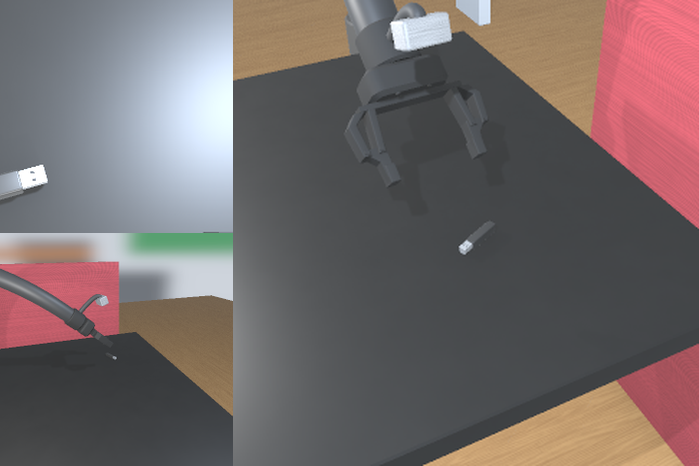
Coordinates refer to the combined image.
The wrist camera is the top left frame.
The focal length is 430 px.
Question: Can you tell how far point (127,206) is from the camera? A rough figure will do. Tell me briefly.
Answer: Point (127,206) is at a depth of 8 inches.

Question: Depth estimate for point (123,63), please. A rough figure will do. Tell me briefly.
Answer: Point (123,63) lies at roughly 9 inches from the camera.

Question: What depth does the camera see point (193,147) at? A rough figure will do. Answer in a sentence.
Answer: As far as I can tell, point (193,147) is 9 inches from the camera.

Question: distance from camera to point (170,93)? A rough figure will do. Answer in a sentence.
Answer: Seen from the camera, point (170,93) lies at a depth of 9 inches.

Question: What's the z-distance of point (201,22) from the camera? A rough figure will do. Tell me briefly.
Answer: From the lens, point (201,22) is about 10 inches away.

Question: Where along the depth axis is point (200,207), counting from the camera? A rough figure will do. Tell me briefly.
Answer: The z-distance from the camera to point (200,207) is 8 inches.

